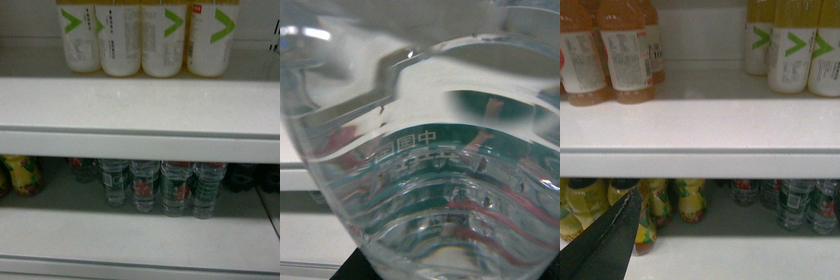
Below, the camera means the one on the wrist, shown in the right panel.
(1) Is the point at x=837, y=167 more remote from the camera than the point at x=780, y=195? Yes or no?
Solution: no
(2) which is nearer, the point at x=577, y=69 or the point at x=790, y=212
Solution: the point at x=577, y=69
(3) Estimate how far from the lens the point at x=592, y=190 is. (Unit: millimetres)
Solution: 397 millimeters
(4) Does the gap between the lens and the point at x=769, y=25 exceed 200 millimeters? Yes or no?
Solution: yes
